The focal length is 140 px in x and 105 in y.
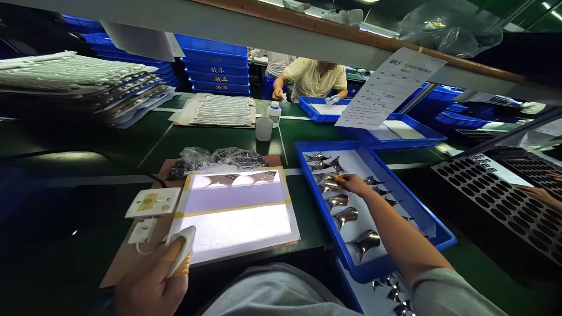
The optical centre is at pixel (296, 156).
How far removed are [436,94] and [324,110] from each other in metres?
0.758

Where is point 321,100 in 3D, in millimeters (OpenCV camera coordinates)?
(212, -626, 1174)

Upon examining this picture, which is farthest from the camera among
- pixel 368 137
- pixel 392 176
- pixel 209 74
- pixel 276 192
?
pixel 209 74

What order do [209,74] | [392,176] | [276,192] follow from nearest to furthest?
[276,192] < [392,176] < [209,74]

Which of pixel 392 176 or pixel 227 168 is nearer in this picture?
pixel 227 168

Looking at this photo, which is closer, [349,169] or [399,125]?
[349,169]

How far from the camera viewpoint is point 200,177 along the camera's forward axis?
1.439 feet

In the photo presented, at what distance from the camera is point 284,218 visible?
15.64 inches

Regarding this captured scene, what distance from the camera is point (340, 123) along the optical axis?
378 millimetres

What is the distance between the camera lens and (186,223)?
34.7 cm

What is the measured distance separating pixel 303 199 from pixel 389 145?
595 mm

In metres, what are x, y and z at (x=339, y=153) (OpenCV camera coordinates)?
(0.208, -0.018, 0.674)

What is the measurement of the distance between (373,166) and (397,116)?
0.738 m

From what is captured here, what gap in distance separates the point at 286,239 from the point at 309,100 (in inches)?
45.13

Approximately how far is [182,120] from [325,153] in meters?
0.728

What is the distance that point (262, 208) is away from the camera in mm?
407

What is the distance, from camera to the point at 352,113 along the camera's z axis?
14.11 inches

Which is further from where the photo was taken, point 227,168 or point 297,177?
point 297,177

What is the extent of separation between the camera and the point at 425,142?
0.833m

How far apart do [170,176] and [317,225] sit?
0.511m

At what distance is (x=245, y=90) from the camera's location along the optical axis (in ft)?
3.336

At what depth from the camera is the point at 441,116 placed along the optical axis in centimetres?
117.5

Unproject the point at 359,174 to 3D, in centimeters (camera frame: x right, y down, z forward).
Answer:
(27.8, 10.4, 62.1)
